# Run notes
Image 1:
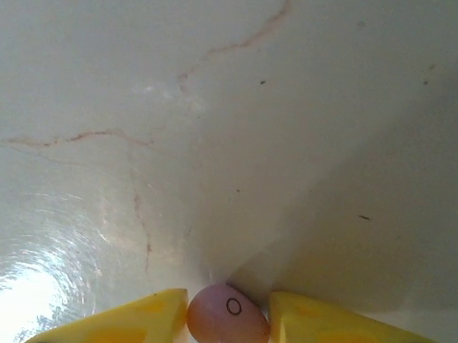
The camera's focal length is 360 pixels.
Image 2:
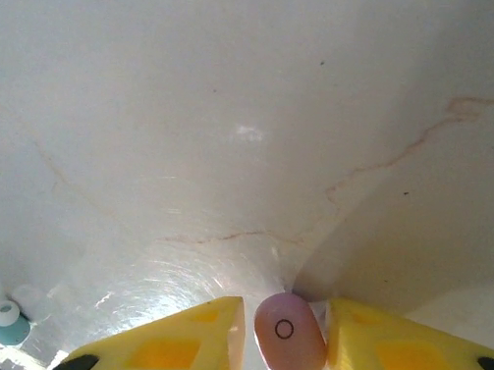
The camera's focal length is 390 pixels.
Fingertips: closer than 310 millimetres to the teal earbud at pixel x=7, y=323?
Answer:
yes
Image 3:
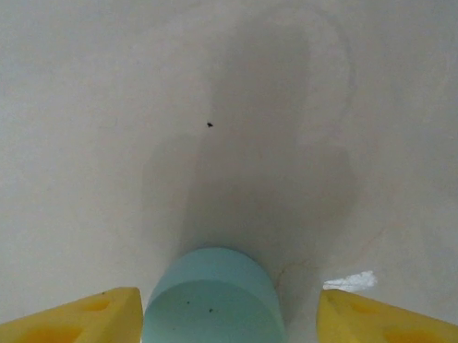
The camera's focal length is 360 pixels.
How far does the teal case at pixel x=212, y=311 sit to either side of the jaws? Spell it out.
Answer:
four millimetres left
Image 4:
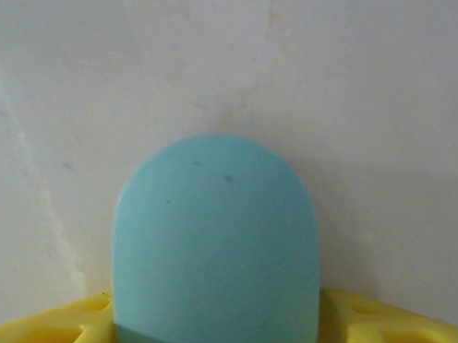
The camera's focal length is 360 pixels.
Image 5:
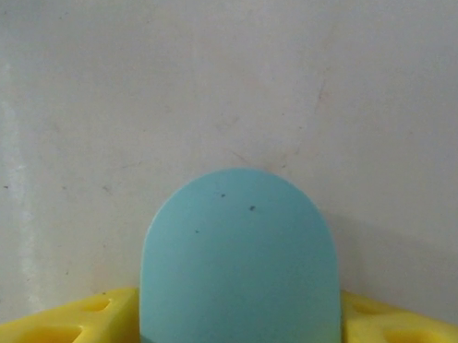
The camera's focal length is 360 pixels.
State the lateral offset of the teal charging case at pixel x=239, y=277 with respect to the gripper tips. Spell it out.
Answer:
two millimetres right
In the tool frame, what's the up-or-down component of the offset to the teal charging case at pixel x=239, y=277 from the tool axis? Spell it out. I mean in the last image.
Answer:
twenty-three millimetres up
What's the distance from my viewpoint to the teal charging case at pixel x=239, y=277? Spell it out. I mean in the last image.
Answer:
seventy-one millimetres
